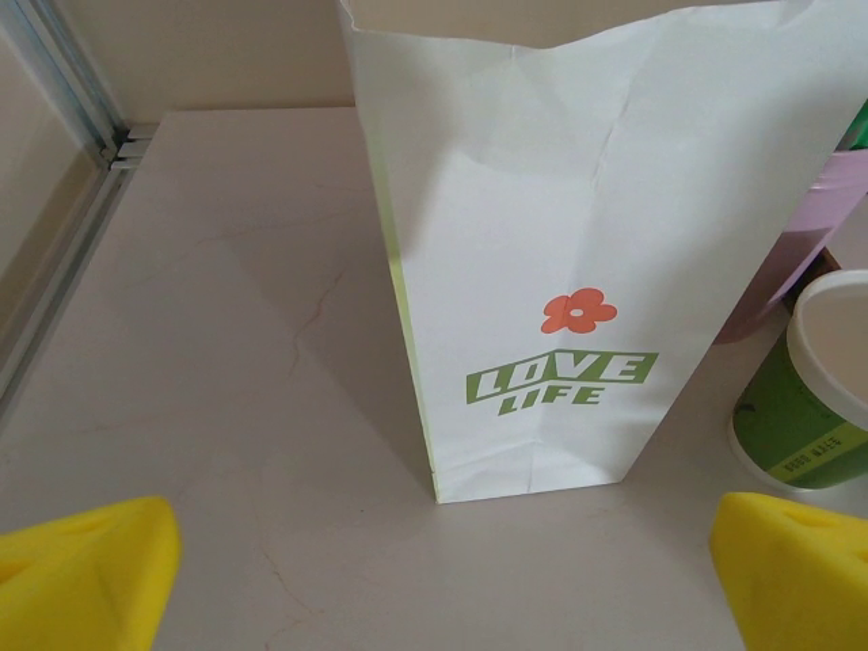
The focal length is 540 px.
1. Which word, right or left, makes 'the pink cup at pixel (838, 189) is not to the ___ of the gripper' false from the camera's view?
Right.
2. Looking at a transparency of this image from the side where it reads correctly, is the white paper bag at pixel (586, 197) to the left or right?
Right.
